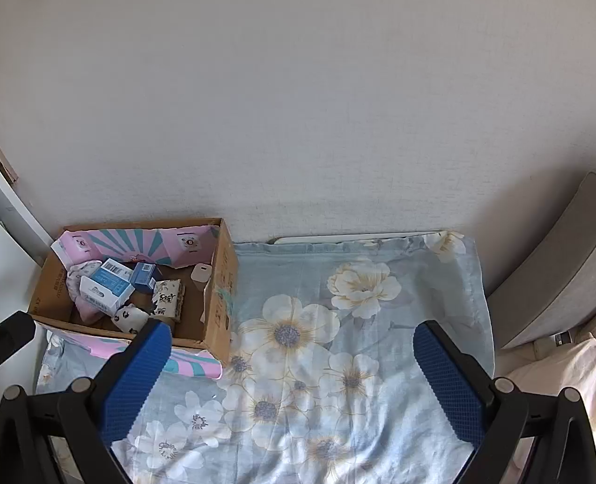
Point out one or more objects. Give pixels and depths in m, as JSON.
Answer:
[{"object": "floral cloth", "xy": [337, 367], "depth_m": 0.336}]

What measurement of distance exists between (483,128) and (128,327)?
51.4 cm

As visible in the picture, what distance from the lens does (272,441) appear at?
0.28 metres

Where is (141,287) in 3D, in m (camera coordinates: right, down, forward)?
(-0.236, 0.069, 0.383)

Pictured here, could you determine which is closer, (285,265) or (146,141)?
(146,141)

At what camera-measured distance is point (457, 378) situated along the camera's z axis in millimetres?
71

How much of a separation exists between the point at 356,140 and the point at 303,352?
26.3 cm

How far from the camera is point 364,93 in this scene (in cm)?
24.3

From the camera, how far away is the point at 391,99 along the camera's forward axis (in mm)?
245

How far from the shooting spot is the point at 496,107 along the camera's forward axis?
0.23 meters

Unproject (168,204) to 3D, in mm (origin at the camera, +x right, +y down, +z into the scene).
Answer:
(-175, -50, 359)

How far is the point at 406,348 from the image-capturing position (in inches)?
13.44

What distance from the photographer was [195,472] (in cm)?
25.1

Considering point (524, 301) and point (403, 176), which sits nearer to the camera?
point (403, 176)

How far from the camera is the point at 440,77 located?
8.62 inches

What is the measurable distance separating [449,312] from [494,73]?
0.30 m

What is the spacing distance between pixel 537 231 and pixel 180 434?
26.04 inches

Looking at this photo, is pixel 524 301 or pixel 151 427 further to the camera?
pixel 524 301
